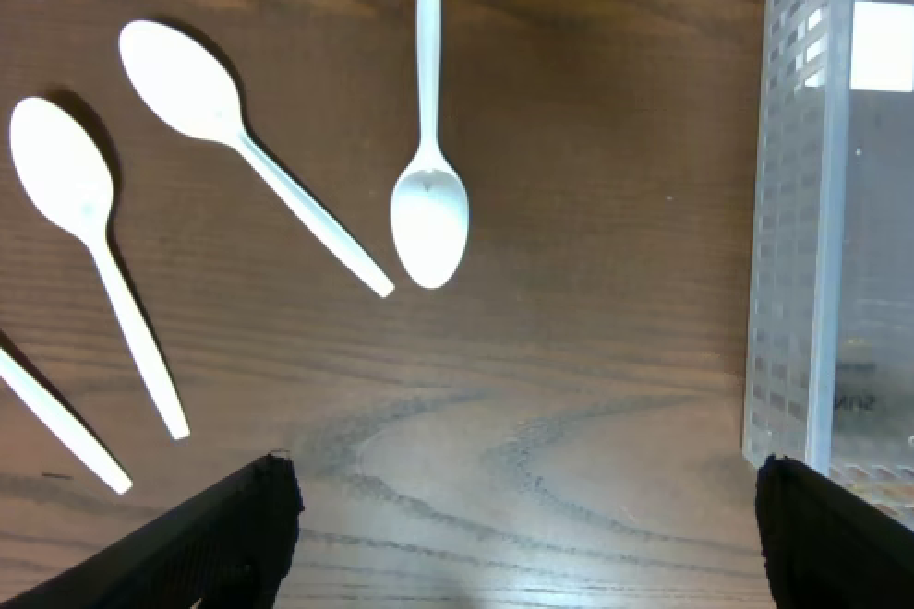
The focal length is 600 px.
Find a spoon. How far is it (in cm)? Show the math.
Position in the image: (181, 82)
Edges: (125, 25), (390, 290)
Size in pixels = sqrt((390 - 125)^2 + (290 - 25)^2) = 375 px
Actual size: about 17.5 cm
Distance = focal length * actual size / size in pixels = 600 * 17.5 / 375 = 28.0 cm
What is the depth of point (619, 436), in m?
0.30
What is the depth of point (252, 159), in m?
0.29
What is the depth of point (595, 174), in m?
0.30
